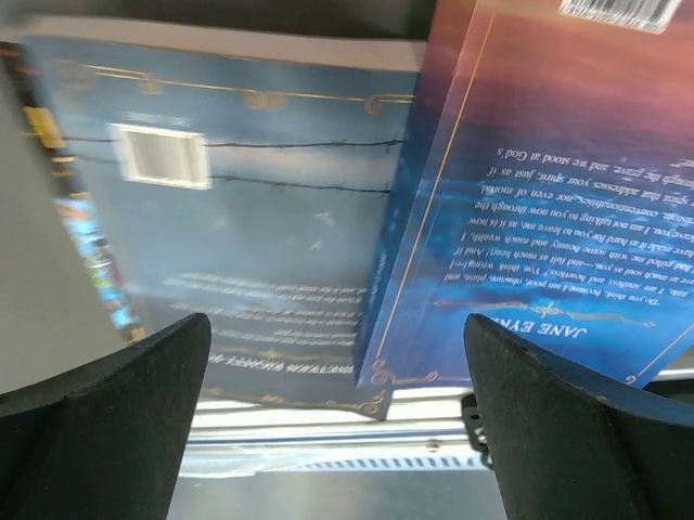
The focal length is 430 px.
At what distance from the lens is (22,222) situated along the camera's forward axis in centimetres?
23.9

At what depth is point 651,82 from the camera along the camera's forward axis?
0.114 meters

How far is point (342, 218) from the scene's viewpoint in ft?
0.552

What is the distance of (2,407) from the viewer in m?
0.071

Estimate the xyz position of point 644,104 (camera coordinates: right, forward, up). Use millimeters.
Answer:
(84, 118, 45)

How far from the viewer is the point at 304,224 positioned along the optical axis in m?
0.171

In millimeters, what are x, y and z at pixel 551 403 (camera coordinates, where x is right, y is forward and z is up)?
(43, 88, -29)

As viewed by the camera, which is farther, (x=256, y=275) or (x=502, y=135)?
(x=256, y=275)

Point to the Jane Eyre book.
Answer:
(542, 195)

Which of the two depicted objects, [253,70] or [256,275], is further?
[256,275]

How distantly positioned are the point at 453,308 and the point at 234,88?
11.5 cm

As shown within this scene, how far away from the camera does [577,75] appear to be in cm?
11.3

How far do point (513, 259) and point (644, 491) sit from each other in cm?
10.1

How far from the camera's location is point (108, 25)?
0.417 feet

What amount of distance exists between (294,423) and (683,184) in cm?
31.3

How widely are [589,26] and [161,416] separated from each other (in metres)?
0.147

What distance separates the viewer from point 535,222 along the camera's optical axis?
0.475 feet

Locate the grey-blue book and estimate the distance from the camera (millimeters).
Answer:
(249,206), 166 millimeters

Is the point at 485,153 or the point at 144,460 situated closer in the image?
the point at 144,460
